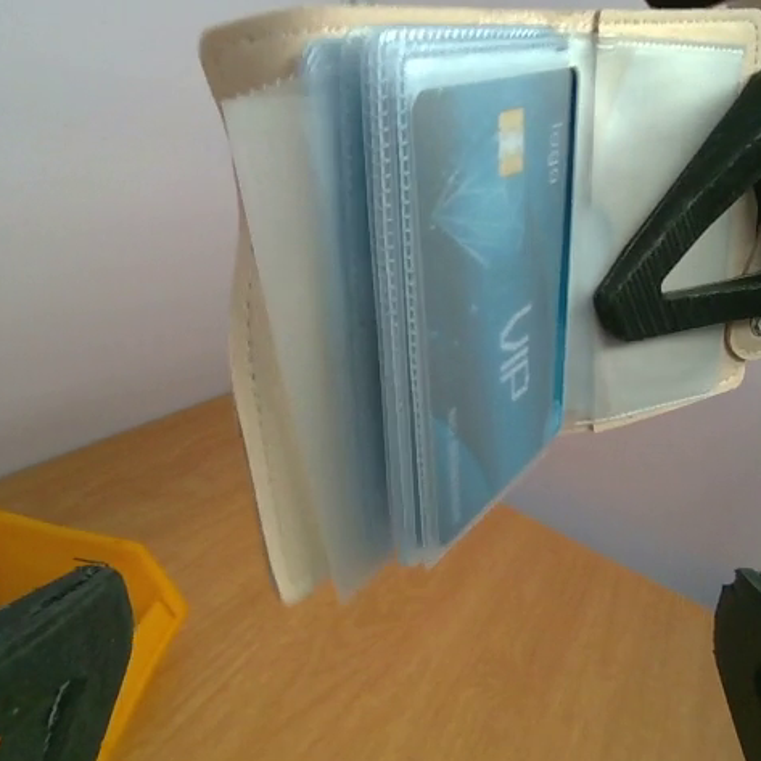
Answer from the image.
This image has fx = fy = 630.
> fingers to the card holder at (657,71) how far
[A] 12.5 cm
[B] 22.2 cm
[A] 12.5 cm
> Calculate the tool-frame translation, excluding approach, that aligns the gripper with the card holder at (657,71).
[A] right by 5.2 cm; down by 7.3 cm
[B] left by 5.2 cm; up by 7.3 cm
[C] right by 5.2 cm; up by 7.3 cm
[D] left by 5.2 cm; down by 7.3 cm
[C] right by 5.2 cm; up by 7.3 cm
